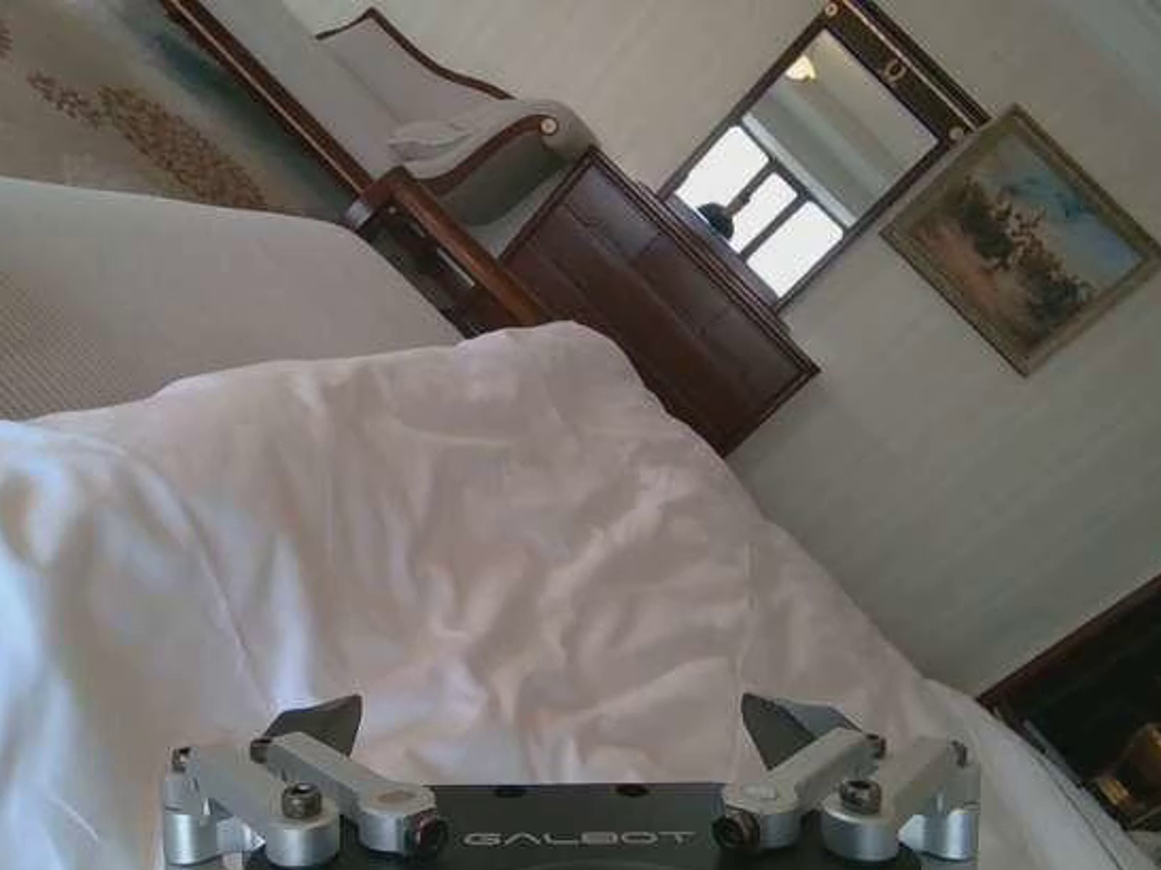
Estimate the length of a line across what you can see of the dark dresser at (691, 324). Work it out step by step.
Real span ≈ 113.6 cm
Edge pixels: (546, 206), (785, 400)
Span in the image = √((785 - 546)² + (400 - 206)²) = 308 px
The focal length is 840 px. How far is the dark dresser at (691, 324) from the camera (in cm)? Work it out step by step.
Distance from the camera = focal length × real span / span in the image = 840 × 113.6 / 308 = 309.8 cm
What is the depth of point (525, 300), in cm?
175.8
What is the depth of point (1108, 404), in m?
3.23
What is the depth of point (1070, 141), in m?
3.04
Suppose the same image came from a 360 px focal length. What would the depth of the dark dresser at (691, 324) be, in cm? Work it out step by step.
Distance from the camera = focal length × real span / span in the image = 360 × 113.6 / 308 = 132.8 cm
